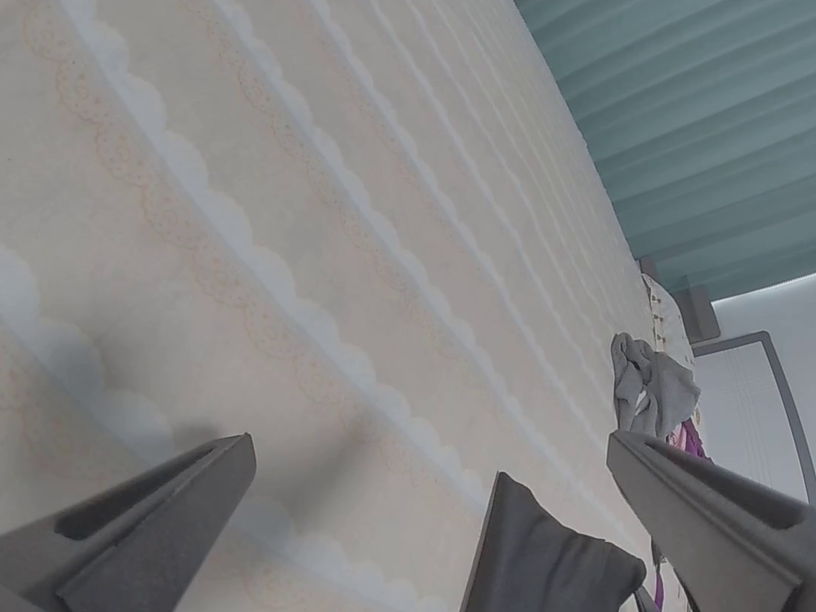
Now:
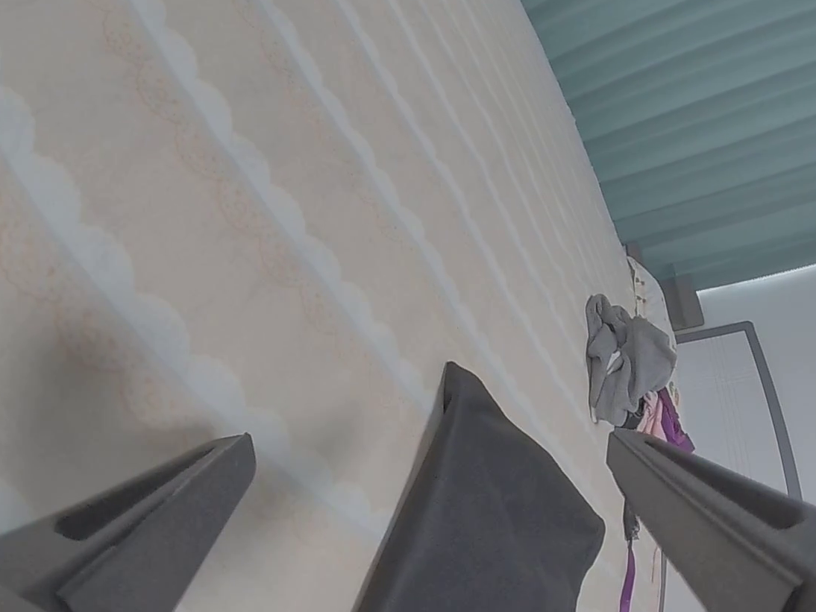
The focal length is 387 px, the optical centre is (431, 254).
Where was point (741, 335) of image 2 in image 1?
[757, 346]
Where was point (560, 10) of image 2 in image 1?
[565, 31]
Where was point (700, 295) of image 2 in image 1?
[715, 306]
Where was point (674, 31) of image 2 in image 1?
[680, 47]
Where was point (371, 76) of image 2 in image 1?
[415, 179]
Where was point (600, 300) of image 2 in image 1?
[624, 338]
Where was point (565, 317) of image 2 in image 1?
[594, 367]
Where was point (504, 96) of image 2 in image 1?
[527, 149]
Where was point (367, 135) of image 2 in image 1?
[419, 250]
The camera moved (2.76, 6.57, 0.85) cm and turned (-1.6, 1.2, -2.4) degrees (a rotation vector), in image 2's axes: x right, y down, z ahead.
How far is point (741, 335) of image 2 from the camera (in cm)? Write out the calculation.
Match in image 1: (757, 346)
Lens distortion: too large to triangulate
Estimated depth ≈ 132.4 cm
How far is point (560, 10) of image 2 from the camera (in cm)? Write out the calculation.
Match in image 1: (565, 31)
Lens distortion: too large to triangulate
Estimated depth ≈ 127.9 cm
